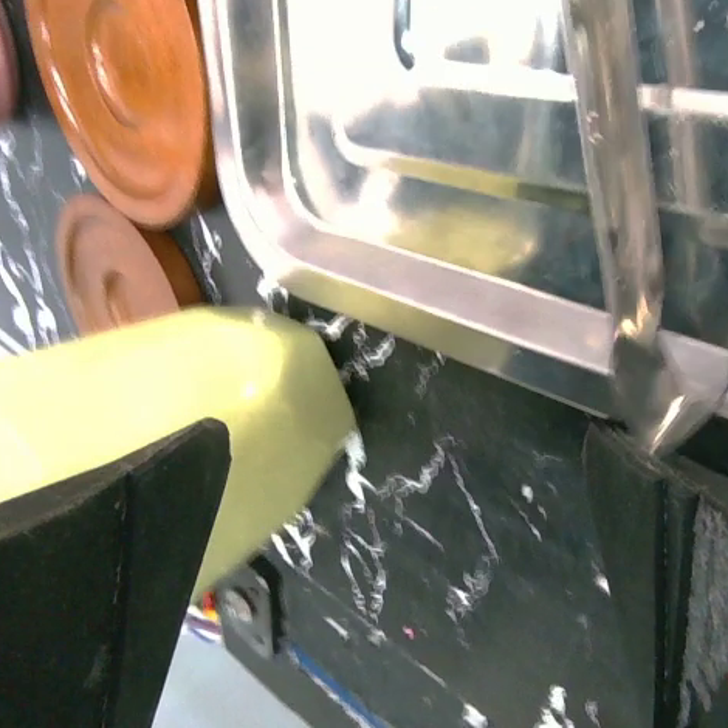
left/right distance from the fingertips to the brown round saucer at <116, 47>
Answer:
Left: 0.100 m
How far forward of the tool tip is the brown round saucer at <116, 47>, along the tool axis?
Answer:
0.135 m
